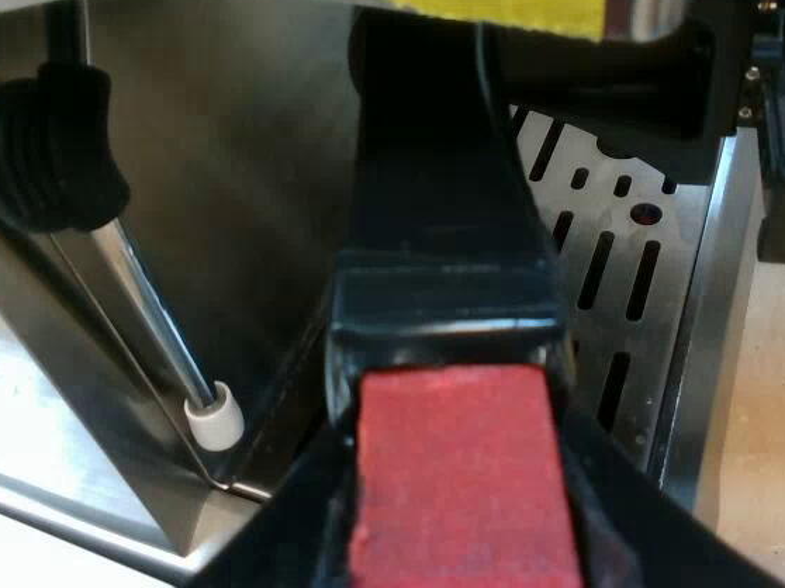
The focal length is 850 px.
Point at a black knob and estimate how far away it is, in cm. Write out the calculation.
Location: (47, 173)
Edges: (33, 79), (59, 230)
Apparent size = √((59 − 33)² + (230 − 79)²) = 153 px
True size ≈ 2.6 cm
Depth = focal length × true size / apparent size = 850 × 2.6 / 153 = 14.4 cm
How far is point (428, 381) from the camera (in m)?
0.088
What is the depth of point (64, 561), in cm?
22.9
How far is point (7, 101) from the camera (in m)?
0.140
